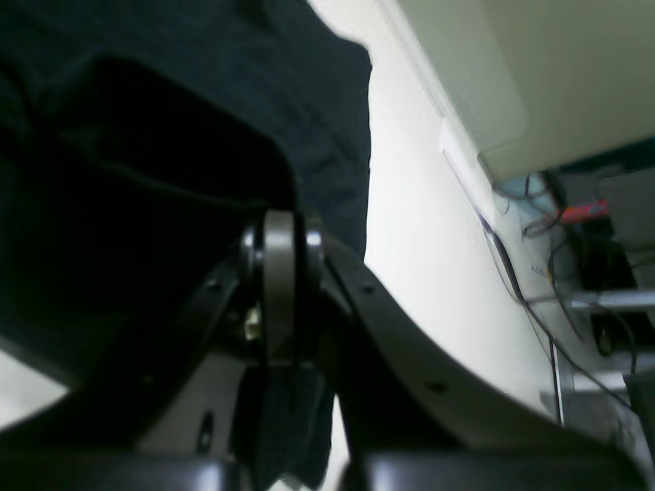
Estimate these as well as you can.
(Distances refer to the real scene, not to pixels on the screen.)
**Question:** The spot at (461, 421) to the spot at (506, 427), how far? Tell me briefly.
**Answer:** Roughly 0.6 centimetres.

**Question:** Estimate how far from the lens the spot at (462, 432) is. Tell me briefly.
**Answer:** Estimated at 5.0 centimetres.

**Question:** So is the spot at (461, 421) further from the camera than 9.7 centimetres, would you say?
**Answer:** No.

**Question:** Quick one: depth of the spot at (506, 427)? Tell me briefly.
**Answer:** 5.1 centimetres, roughly.

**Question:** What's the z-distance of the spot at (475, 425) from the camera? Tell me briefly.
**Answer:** Roughly 5.1 centimetres from the viewpoint.

